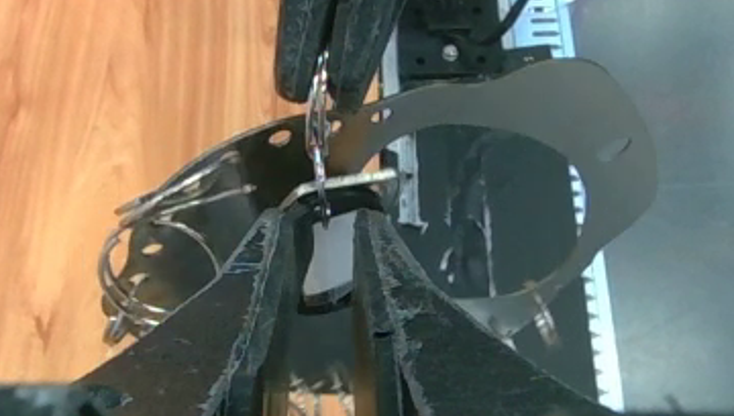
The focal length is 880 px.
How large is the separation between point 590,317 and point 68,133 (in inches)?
13.87

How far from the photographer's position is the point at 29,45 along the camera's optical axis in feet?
1.999

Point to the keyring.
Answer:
(620, 139)

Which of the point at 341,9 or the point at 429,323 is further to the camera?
the point at 341,9

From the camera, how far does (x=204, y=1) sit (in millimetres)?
621

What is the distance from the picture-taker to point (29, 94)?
0.594 metres

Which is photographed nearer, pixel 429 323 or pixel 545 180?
pixel 429 323

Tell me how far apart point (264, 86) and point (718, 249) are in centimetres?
30.4

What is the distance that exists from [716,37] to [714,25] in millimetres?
10

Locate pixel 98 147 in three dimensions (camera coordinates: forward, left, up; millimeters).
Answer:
(576, 178, 40)

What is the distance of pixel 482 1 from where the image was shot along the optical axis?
603mm

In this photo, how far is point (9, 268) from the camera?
0.543 m

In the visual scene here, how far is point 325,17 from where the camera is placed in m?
0.128

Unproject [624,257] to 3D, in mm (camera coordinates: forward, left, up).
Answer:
(537, -153, -29)

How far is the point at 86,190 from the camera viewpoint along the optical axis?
564 mm

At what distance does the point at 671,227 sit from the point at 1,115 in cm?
44.3

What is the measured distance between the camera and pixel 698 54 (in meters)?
0.593

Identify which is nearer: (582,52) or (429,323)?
(429,323)
